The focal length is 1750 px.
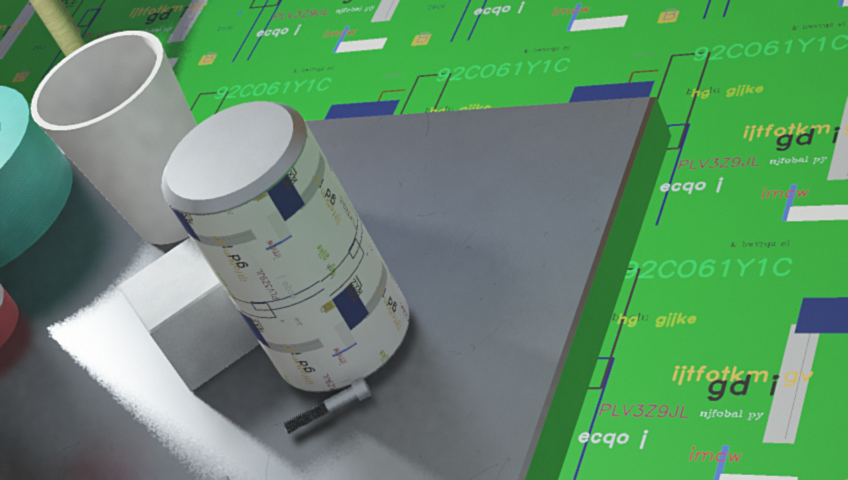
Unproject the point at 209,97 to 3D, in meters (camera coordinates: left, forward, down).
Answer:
(0.280, 2.286, -0.186)

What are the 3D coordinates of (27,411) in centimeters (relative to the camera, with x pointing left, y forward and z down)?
(19.2, 85.0, 8.3)

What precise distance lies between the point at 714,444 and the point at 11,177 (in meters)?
0.83

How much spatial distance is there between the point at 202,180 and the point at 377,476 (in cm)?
14.3

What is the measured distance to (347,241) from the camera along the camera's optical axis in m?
0.74

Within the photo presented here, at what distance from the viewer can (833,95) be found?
183.5cm

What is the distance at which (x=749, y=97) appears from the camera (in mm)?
1883

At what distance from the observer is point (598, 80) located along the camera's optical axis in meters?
2.00

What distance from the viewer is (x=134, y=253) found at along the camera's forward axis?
908 millimetres

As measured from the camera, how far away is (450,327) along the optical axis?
30.67 inches

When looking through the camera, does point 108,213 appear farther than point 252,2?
No

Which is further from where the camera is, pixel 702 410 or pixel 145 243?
pixel 702 410

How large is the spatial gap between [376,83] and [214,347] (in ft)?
4.53

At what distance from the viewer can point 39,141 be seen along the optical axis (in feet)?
3.13

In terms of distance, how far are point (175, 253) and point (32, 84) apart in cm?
173.5

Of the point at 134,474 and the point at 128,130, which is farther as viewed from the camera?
the point at 128,130

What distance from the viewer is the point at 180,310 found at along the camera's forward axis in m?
0.79

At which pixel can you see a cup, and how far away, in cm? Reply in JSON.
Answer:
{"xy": [125, 133], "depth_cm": 84.5}

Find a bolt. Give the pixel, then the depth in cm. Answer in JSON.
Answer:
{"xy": [330, 405], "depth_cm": 76.3}
